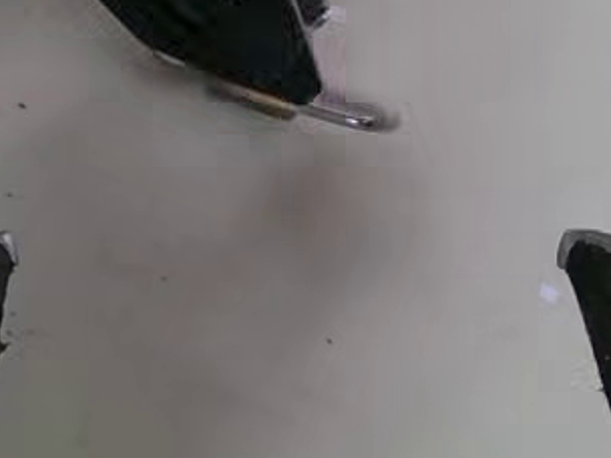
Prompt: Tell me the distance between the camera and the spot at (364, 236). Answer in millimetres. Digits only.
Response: 195

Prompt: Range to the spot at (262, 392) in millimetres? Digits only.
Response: 172

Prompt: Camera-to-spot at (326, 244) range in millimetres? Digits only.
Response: 191

